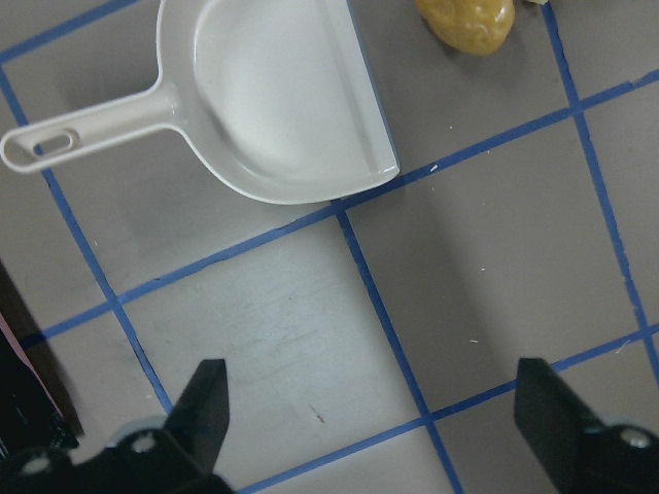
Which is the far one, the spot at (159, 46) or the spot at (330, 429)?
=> The spot at (330, 429).
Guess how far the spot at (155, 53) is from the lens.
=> 17.0 inches.
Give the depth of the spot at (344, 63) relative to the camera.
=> 17.1 inches.
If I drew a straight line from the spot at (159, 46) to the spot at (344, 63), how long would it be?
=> 6.2 inches.
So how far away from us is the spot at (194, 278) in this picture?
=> 18.5 inches.
